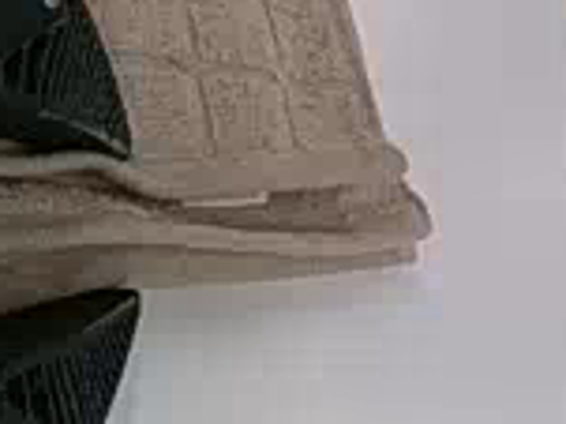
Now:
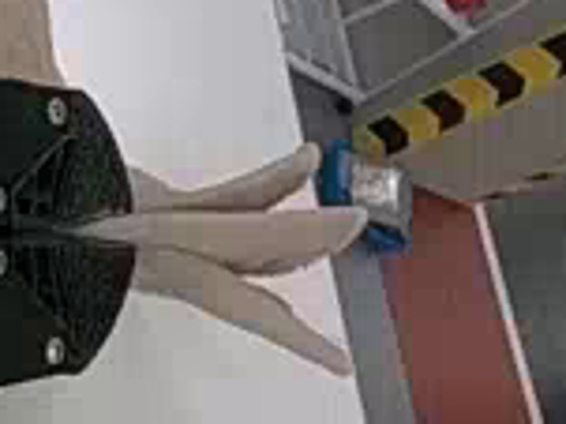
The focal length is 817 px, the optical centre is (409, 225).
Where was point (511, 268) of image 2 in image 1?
out of view
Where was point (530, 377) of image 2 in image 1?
out of view
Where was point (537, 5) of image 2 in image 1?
out of view
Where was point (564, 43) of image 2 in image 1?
out of view
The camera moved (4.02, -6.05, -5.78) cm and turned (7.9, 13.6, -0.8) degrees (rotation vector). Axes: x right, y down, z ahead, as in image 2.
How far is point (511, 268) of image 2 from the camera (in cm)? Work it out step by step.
In image 1: out of view, so can't triangulate
Depth by eye ≈ 348.6 cm
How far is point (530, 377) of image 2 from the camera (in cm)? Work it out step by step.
In image 1: out of view, so can't triangulate
Depth by eye ≈ 316.0 cm
